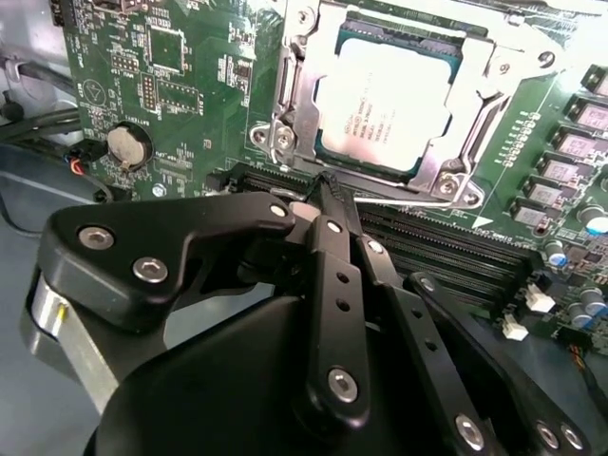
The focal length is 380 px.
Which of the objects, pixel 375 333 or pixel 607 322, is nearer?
pixel 375 333

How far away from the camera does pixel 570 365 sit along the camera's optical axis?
18.0 cm

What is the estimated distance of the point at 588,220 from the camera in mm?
143

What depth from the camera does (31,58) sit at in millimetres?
197

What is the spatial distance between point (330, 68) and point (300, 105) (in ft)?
0.061

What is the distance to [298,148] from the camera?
0.160 metres

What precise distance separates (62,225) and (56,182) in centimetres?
18.0

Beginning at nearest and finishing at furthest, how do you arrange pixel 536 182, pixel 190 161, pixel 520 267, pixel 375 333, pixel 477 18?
1. pixel 375 333
2. pixel 477 18
3. pixel 536 182
4. pixel 520 267
5. pixel 190 161

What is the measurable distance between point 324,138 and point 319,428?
0.376 feet

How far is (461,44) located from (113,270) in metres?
0.124

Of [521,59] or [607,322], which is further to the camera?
[607,322]

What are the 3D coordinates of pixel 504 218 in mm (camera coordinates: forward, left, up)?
(160, -86, 3)

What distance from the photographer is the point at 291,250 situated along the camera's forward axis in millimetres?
114

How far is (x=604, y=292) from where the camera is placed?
0.166 meters

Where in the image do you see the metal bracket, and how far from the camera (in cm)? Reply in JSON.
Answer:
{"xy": [286, 105], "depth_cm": 15.2}

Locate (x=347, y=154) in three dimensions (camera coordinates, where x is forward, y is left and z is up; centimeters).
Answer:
(15.5, -1.8, 2.9)

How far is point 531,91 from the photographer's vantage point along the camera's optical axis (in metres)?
0.130

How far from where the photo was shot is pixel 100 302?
0.069m
